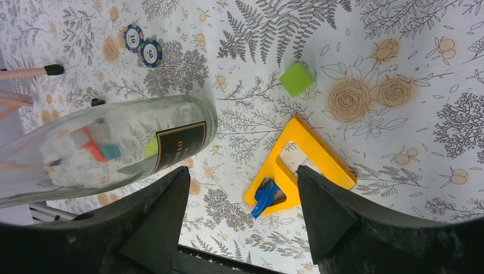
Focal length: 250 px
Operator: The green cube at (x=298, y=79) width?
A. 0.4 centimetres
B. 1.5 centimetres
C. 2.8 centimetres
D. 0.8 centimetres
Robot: C.
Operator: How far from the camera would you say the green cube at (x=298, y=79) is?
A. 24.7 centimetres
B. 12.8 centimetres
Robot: A.
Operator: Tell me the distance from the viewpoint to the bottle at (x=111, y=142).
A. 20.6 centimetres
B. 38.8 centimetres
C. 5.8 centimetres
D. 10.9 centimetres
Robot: A.
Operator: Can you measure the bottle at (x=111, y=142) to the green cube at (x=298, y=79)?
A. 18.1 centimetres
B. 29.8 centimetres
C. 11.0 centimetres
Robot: A.
